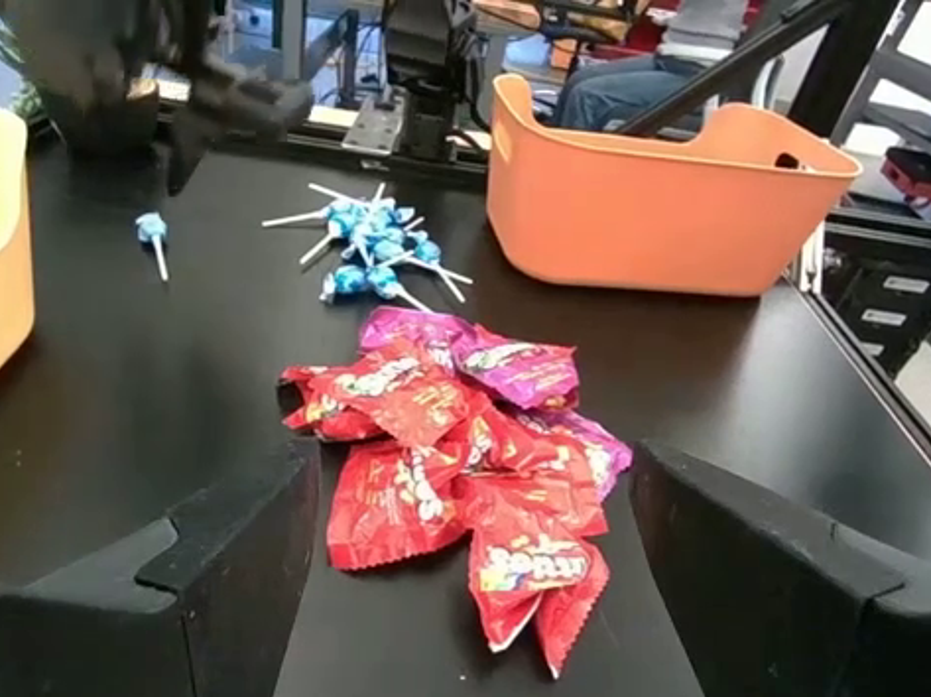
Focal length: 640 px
If this camera image were flipped horizontally once, which side of the lollipop seen at (380, 276) would the purple packet seen at (524, 371) be on: left or right?
Answer:
Left.
Seen from the camera, does reaching the purple packet seen at (524, 371) from its left put the hand between the lollipop seen at (380, 276) and the purple packet seen at (524, 371)?
Answer:
Yes.
